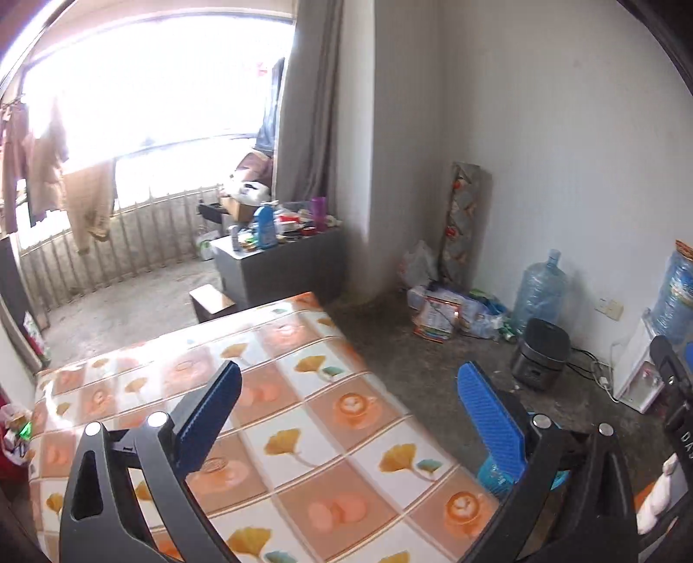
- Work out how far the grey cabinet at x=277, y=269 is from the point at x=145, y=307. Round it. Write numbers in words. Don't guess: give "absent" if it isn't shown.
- one hundred one centimetres
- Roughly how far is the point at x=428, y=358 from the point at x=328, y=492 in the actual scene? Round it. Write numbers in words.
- ninety-two centimetres
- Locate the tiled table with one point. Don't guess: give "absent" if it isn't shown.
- x=303, y=433
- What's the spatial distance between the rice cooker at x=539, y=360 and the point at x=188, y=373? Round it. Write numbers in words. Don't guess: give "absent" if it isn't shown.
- one hundred seven centimetres
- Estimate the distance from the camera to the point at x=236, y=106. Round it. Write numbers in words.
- one hundred eighty centimetres
